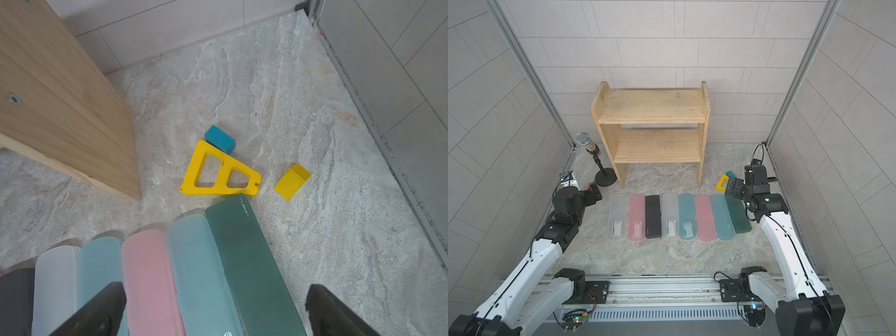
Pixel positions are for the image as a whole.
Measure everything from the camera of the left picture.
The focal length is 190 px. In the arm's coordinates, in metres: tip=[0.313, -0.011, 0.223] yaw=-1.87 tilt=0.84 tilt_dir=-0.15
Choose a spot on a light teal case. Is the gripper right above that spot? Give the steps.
Light teal case: at (201, 267)
Spot straight below the gripper: (239, 270)
Gap right in the image ≈ -0.055 m
Gap up in the image ≈ 0.003 m
Image right, in the arm's axes = (cos(yaw), sin(yaw)) = (cos(-1.87), sin(-1.87)) = (-0.295, -0.956)
Image up, in the arm's axes = (-sin(yaw), cos(yaw)) = (0.956, -0.295)
Move = gap right · image right + gap up · image up = -0.055 · (-0.295, -0.956) + 0.003 · (0.956, -0.295) = (0.019, 0.052) m
Goal = tip + move = (0.313, -0.011) + (0.019, 0.052) = (0.332, 0.041) m
Distance to move = √(0.019² + 0.052²) = 0.055 m
Lined up (within 0.02 m)? 0.055 ≥ 0.02, so no
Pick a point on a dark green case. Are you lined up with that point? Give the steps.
Dark green case: at (248, 267)
Spot straight below the gripper: (239, 270)
Gap right in the image ≈ 0.014 m
Gap up in the image ≈ 0.004 m
Image right, in the arm's axes = (cos(yaw), sin(yaw)) = (cos(-1.87), sin(-1.87)) = (-0.295, -0.956)
Image up, in the arm's axes = (-sin(yaw), cos(yaw)) = (0.956, -0.295)
Move = gap right · image right + gap up · image up = 0.014 · (-0.295, -0.956) + 0.004 · (0.956, -0.295) = (0.000, -0.015) m
Goal = tip + move = (0.313, -0.011) + (0.000, -0.015) = (0.313, -0.026) m
Distance to move = √(0.000² + (-0.015)²) = 0.015 m
Lined up (within 0.02 m)? 0.015 < 0.02, so yes
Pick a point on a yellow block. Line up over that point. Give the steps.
Yellow block: at (292, 180)
Spot straight below the gripper: (239, 270)
Gap right in the image ≈ 0.088 m
Gap up in the image ≈ 0.121 m
Image right, in the arm's axes = (cos(yaw), sin(yaw)) = (cos(-1.87), sin(-1.87)) = (-0.295, -0.956)
Image up, in the arm's axes = (-sin(yaw), cos(yaw)) = (0.956, -0.295)
Move = gap right · image right + gap up · image up = 0.088 · (-0.295, -0.956) + 0.121 · (0.956, -0.295) = (0.090, -0.120) m
Goal = tip + move = (0.313, -0.011) + (0.090, -0.120) = (0.403, -0.131) m
Distance to move = √(0.090² + (-0.120)²) = 0.150 m
Already lined up (within 0.02 m)? 0.150 ≥ 0.02, so no
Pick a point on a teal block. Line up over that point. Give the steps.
Teal block: at (219, 138)
Spot straight below the gripper: (239, 270)
Gap right in the image ≈ -0.024 m
Gap up in the image ≈ 0.198 m
Image right, in the arm's axes = (cos(yaw), sin(yaw)) = (cos(-1.87), sin(-1.87)) = (-0.295, -0.956)
Image up, in the arm's axes = (-sin(yaw), cos(yaw)) = (0.956, -0.295)
Move = gap right · image right + gap up · image up = -0.024 · (-0.295, -0.956) + 0.198 · (0.956, -0.295) = (0.196, -0.035) m
Goal = tip + move = (0.313, -0.011) + (0.196, -0.035) = (0.509, -0.046) m
Distance to move = √(0.196² + (-0.035)²) = 0.199 m
Already lined up (within 0.02 m)? 0.199 ≥ 0.02, so no
